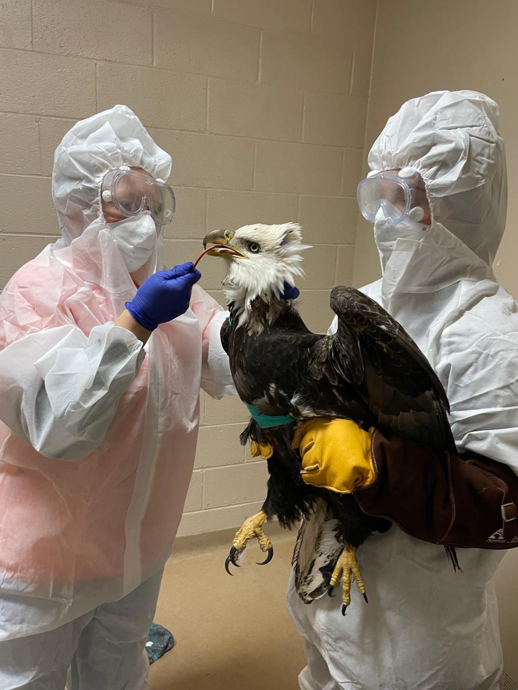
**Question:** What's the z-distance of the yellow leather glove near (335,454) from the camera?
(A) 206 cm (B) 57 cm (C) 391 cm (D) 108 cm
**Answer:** D

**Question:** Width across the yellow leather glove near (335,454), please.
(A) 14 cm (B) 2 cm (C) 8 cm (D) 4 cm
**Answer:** A

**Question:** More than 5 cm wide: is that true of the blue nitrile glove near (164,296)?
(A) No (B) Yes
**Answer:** B

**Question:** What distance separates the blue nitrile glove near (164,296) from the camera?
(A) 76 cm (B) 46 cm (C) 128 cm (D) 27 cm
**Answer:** C

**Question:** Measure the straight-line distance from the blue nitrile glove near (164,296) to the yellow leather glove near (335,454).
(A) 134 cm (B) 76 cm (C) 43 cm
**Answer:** C

